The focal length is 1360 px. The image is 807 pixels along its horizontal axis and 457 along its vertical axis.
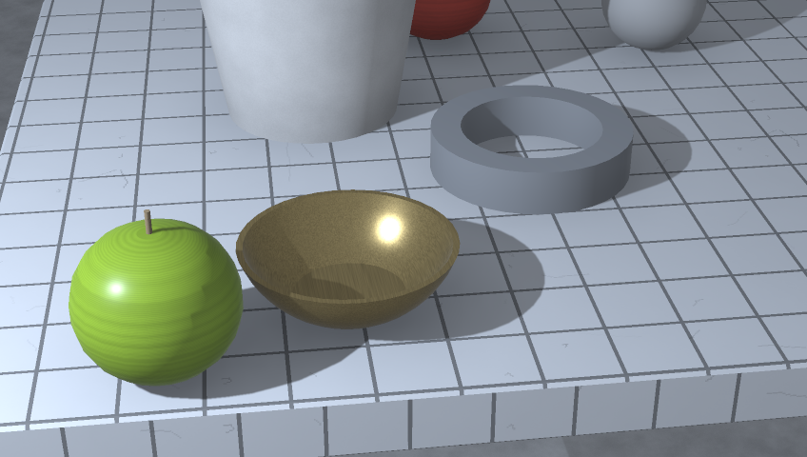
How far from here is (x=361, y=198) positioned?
64.9cm

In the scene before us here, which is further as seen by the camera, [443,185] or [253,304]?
[443,185]

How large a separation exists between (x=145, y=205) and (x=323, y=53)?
0.124 meters

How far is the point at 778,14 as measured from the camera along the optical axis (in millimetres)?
936

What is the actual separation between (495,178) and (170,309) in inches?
8.55

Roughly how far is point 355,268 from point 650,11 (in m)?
0.307

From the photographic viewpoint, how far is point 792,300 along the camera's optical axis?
62.2 centimetres

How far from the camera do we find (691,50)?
88.0 cm

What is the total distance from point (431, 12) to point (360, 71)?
134 millimetres

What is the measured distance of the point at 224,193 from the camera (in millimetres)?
713

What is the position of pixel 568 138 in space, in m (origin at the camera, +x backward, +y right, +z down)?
(-0.764, 0.093, -0.051)

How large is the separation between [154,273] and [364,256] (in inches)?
5.48

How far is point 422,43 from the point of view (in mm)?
892

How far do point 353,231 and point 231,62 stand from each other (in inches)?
6.09

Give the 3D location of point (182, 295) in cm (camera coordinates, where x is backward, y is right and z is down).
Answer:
(-53.1, -8.7, 2.6)

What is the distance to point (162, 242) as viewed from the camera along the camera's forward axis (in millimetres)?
541

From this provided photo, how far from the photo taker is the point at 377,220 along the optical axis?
0.648 m

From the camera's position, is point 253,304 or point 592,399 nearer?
point 592,399

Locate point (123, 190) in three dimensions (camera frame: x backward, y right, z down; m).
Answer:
(-0.716, -0.148, -0.020)

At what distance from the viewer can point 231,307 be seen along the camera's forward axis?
549 millimetres

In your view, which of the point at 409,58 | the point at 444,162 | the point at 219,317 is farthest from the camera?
the point at 409,58

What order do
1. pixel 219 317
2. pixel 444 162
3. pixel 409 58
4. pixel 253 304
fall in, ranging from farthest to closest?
pixel 409 58 → pixel 444 162 → pixel 253 304 → pixel 219 317
